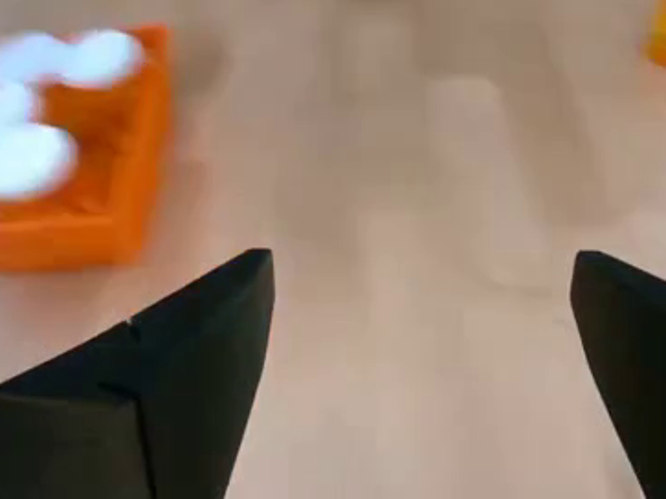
Test: the round white cap near 103,61 width greater than 2.9 cm? Answer yes or no.
yes

Who is nearer to the camera, the round white cap near 103,61 or the low-walled bright-orange plastic basket?
the low-walled bright-orange plastic basket

